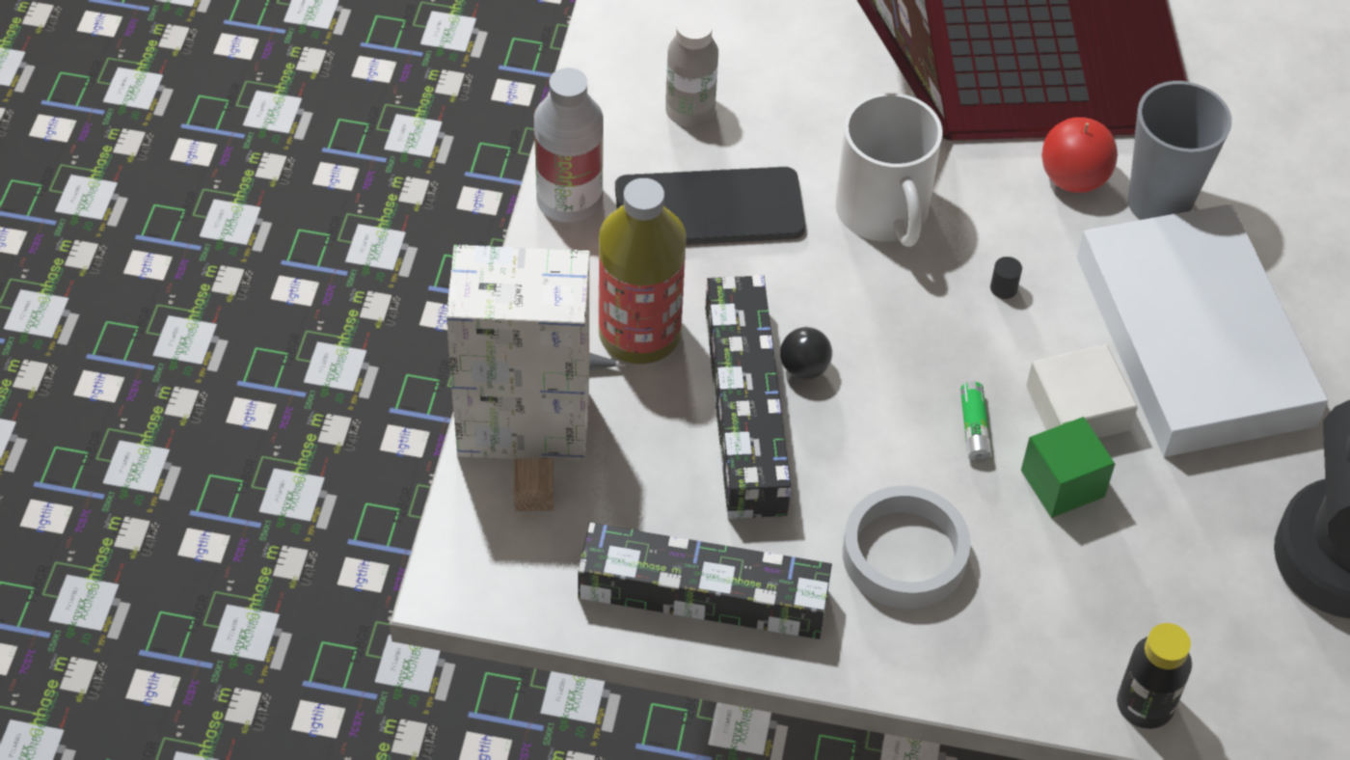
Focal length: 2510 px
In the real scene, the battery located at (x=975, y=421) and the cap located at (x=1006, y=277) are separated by 0.5 feet, point to point.
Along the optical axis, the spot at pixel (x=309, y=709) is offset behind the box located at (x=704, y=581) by 3.1 feet.
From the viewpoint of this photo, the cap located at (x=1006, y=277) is 6.6 feet away.
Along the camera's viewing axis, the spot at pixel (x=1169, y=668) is 5.8 feet out.
